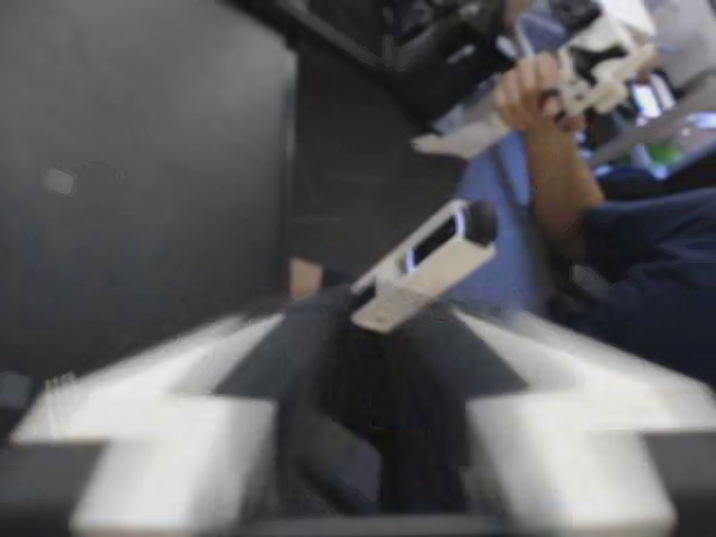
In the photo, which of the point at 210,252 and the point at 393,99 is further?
the point at 393,99

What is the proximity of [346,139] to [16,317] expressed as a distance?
1.440 feet

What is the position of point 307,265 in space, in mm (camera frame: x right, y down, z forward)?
(-71, 1, 693)

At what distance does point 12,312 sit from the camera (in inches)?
18.97

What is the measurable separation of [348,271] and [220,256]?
0.150m

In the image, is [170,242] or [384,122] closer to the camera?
[170,242]

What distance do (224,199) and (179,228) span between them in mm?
63

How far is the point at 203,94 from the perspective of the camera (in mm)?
698

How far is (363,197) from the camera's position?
800 millimetres

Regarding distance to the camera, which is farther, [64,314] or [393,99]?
[393,99]

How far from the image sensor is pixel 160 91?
66.2cm

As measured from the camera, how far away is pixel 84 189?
0.561 m

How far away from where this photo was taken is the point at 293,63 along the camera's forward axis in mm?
814

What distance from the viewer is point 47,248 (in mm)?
518

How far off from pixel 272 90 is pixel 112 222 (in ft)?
0.901

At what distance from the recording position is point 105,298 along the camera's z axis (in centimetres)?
53.3

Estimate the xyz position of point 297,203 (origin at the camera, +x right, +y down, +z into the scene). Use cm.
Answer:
(-8.4, -6.2, 72.1)

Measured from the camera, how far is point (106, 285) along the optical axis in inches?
21.17

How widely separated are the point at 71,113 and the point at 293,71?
28.8cm

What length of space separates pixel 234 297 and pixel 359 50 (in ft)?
1.386

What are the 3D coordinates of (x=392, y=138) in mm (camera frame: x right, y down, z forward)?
(15, -158, 892)
